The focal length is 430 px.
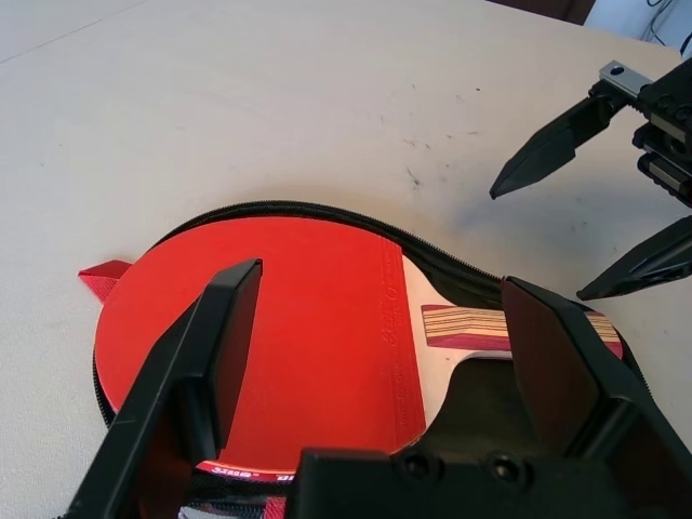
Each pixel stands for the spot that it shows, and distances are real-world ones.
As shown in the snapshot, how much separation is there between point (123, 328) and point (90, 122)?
20.3 cm

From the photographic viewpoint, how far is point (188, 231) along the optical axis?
0.239 metres

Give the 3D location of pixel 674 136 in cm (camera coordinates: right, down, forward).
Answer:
(14.4, -5.5, 18.7)

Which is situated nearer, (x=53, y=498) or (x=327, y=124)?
(x=53, y=498)

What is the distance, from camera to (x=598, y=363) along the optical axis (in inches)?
3.31

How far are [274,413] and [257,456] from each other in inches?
0.73

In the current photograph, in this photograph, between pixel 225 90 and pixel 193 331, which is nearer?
pixel 193 331

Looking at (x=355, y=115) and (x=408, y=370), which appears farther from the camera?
(x=355, y=115)

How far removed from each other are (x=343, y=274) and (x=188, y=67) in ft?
0.903

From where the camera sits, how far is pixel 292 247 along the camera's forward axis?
240mm

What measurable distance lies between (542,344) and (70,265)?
9.53 inches

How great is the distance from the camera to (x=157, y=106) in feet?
1.111

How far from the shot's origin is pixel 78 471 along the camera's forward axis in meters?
0.177

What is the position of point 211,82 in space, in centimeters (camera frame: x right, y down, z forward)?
(-11.8, -15.6, 36.9)

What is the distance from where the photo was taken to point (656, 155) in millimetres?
201

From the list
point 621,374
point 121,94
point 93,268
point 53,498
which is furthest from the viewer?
point 121,94

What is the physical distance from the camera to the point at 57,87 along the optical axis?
345mm

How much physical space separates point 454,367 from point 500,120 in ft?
0.848

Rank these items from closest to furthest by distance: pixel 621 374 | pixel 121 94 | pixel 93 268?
pixel 621 374 → pixel 93 268 → pixel 121 94

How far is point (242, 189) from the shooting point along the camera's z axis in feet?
0.947

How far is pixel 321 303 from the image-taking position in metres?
0.221

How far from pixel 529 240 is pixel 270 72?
10.63 inches

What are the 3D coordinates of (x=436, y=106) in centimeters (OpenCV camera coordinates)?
(7.9, -13.9, 38.0)
